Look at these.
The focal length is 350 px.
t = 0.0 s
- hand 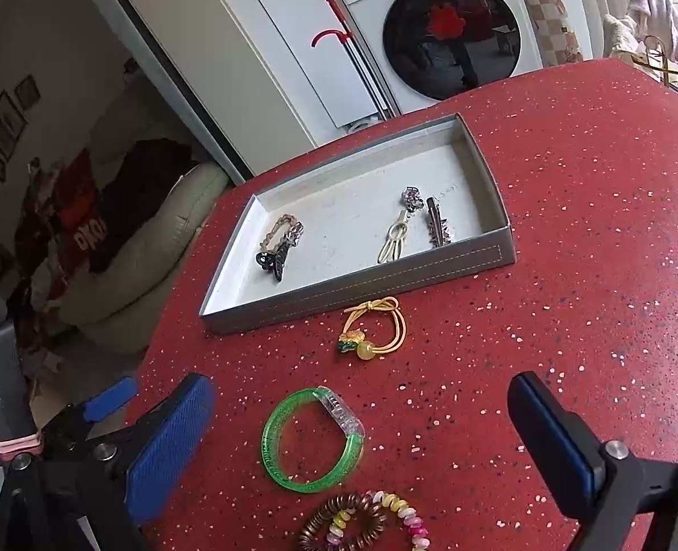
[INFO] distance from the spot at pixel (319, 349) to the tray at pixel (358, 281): 0.065 m
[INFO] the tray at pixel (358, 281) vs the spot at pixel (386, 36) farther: The spot at pixel (386, 36)
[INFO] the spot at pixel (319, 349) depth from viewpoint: 0.275 m
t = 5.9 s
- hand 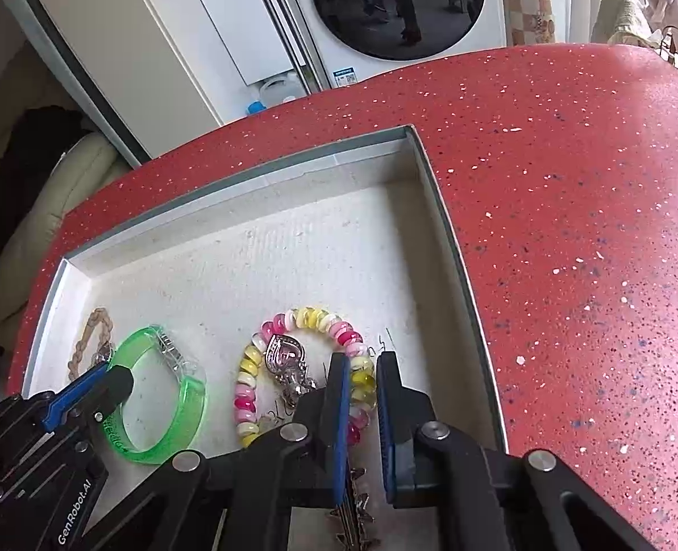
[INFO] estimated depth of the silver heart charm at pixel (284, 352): 0.148 m
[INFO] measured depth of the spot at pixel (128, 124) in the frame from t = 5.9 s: 0.781 m
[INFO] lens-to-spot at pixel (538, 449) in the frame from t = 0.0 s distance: 0.079 m
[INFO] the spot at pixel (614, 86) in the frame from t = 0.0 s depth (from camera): 0.301 m
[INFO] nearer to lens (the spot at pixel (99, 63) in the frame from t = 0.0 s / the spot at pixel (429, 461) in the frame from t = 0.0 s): The spot at pixel (429, 461) in the frame from t = 0.0 s
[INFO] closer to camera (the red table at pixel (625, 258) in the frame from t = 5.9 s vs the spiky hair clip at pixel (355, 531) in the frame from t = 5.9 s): The spiky hair clip
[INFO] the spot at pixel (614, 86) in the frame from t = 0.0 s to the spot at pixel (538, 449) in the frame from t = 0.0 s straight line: 0.481 m
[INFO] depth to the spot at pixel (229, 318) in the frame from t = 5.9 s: 0.176 m
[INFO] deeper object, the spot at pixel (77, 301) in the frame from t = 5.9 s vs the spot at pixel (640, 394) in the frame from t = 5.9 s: The spot at pixel (77, 301) in the frame from t = 5.9 s
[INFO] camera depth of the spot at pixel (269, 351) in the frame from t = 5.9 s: 0.150 m
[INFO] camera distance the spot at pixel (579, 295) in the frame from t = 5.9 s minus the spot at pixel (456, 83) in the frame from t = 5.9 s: -0.109 m
